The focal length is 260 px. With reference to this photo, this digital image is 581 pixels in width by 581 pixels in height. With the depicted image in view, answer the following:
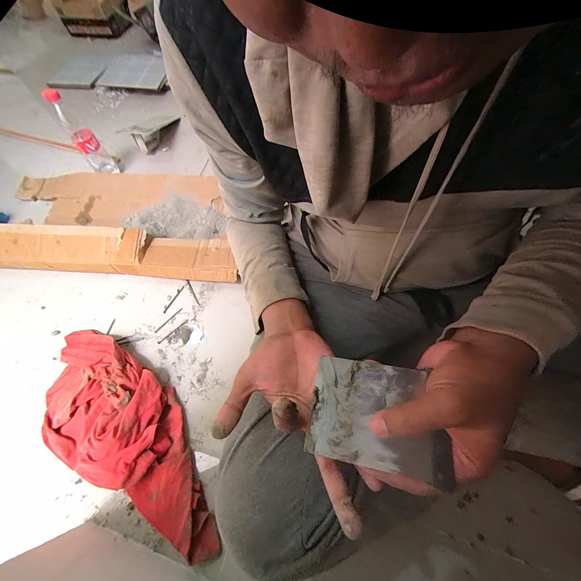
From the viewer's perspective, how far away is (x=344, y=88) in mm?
176

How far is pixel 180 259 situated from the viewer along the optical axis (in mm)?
572

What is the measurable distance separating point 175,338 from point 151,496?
0.861 feet

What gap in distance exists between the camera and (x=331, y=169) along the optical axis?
0.652 ft

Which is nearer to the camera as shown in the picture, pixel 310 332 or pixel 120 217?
pixel 310 332

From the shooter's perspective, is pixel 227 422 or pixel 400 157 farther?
pixel 227 422

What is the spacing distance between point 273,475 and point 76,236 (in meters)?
0.625

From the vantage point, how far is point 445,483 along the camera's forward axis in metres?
0.177

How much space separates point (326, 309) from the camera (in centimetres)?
37.6

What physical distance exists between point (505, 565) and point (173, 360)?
2.052 feet

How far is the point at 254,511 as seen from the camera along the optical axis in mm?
238

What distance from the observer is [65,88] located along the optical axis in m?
1.053

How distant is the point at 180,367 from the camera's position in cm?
51.7

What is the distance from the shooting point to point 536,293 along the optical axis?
233 millimetres

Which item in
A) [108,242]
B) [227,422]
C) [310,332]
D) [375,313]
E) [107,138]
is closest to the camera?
[227,422]

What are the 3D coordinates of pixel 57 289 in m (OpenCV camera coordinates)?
(-0.524, -0.001, 0.580)

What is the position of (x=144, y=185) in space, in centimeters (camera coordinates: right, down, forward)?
(-41.3, -29.7, 72.9)

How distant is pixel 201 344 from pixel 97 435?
0.693 feet

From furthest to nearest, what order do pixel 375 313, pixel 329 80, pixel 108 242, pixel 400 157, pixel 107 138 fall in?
pixel 107 138
pixel 108 242
pixel 375 313
pixel 400 157
pixel 329 80

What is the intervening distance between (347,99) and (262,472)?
0.328 m

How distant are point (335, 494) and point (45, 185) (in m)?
0.935

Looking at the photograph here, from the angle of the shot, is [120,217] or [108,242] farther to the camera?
[120,217]

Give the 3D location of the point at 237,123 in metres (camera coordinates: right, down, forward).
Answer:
(-0.052, -0.163, 0.253)
